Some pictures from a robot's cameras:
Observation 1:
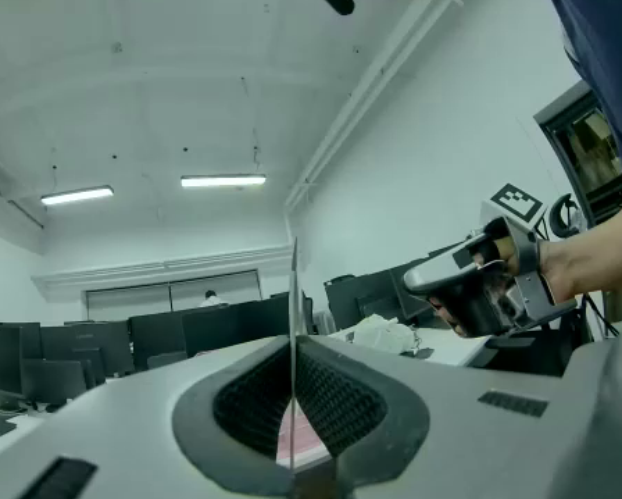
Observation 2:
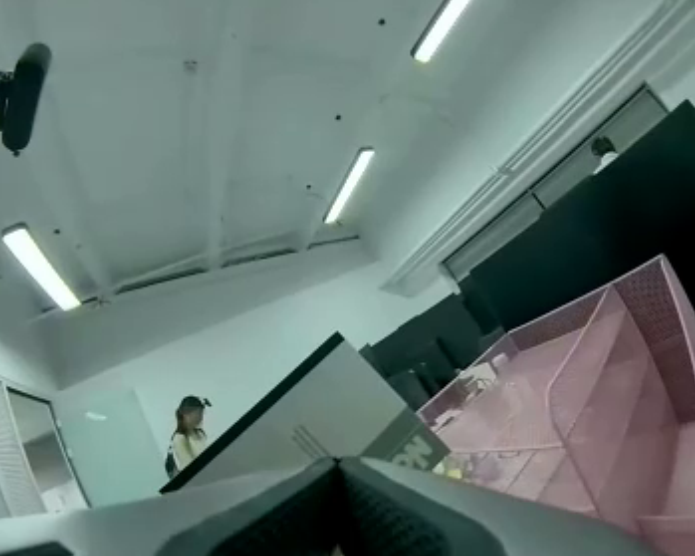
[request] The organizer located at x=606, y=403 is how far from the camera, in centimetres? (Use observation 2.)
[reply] 23 cm
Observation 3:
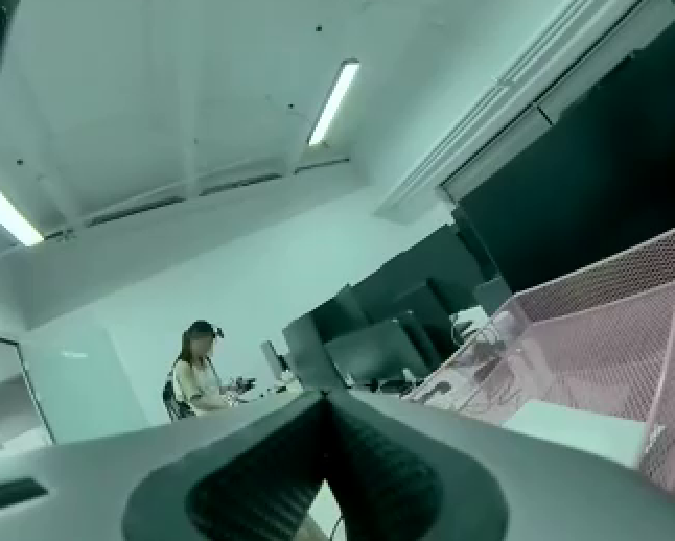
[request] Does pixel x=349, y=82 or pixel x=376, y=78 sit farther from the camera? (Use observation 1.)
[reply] Pixel x=349, y=82
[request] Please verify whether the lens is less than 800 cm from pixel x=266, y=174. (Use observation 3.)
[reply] Yes
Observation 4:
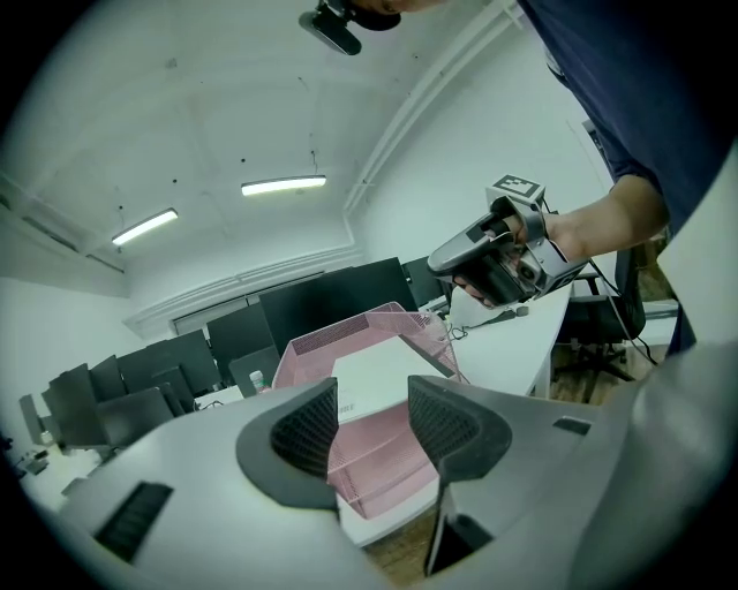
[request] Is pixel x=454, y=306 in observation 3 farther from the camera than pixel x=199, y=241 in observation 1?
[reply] No
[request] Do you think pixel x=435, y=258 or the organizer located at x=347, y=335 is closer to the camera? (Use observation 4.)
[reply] Pixel x=435, y=258
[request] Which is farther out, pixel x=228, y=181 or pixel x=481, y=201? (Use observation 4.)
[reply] Pixel x=228, y=181
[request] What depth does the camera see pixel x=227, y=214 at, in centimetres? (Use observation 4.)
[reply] 234 cm
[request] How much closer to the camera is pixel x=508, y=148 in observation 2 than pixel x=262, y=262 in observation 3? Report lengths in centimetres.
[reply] 70 cm
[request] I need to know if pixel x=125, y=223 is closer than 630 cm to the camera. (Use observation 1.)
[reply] Yes
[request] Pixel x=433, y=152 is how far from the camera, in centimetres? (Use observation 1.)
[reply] 170 cm
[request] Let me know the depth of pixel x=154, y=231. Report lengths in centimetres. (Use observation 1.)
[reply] 295 cm
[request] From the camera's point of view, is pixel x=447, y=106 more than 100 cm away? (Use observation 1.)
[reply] Yes
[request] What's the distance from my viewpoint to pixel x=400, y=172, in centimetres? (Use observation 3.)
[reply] 384 cm
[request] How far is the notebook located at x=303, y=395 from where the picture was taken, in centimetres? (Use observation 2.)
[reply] 22 cm
